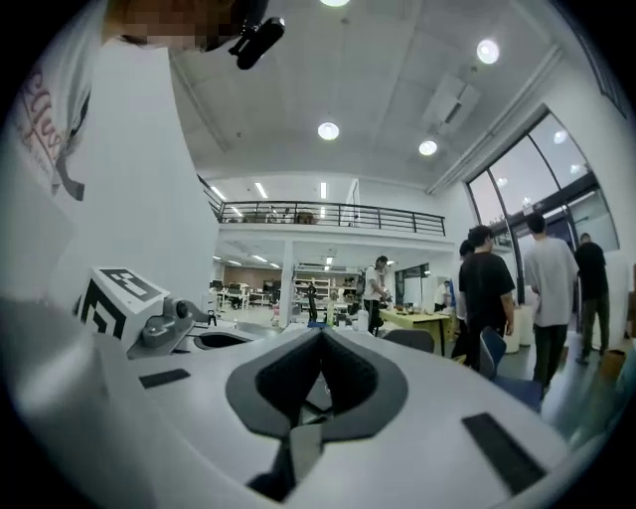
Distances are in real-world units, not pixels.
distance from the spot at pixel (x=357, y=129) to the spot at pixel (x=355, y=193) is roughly 7.2 feet
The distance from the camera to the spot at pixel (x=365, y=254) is 16.5 feet.
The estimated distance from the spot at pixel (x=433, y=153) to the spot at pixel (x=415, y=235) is 9.4 feet.
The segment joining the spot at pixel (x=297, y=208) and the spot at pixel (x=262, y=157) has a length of 7.7 feet.
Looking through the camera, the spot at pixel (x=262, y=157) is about 15.0 feet away.
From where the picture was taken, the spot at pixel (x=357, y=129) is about 12.2 feet away.
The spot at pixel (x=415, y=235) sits 13.2 feet from the camera.
